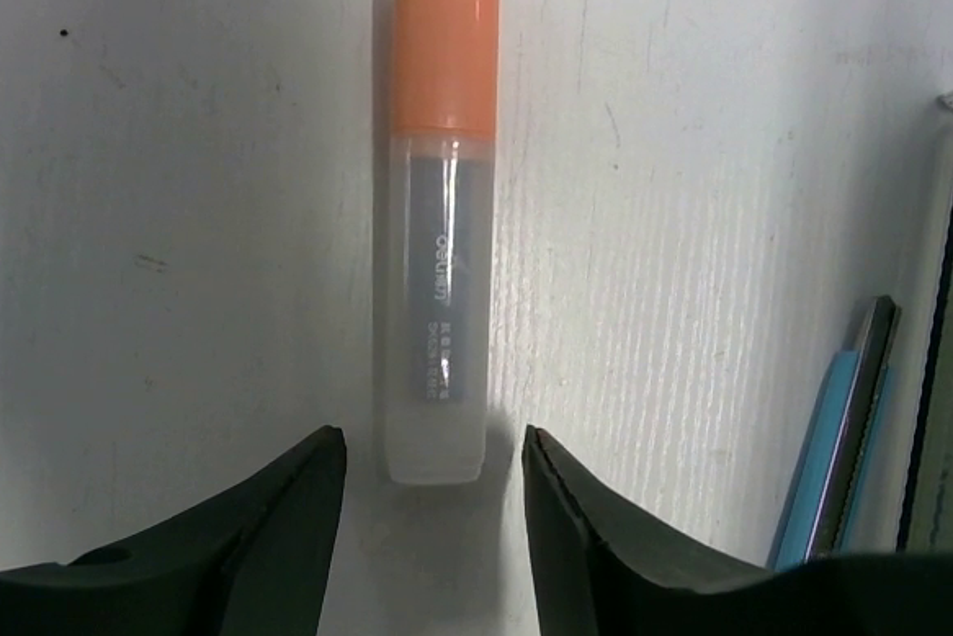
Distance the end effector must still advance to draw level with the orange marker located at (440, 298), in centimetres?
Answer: 2.3 centimetres
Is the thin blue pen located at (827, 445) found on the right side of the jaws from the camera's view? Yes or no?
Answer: Yes
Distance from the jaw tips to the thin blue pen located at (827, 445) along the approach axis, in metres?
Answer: 0.016 metres
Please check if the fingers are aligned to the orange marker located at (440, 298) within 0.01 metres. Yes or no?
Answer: No
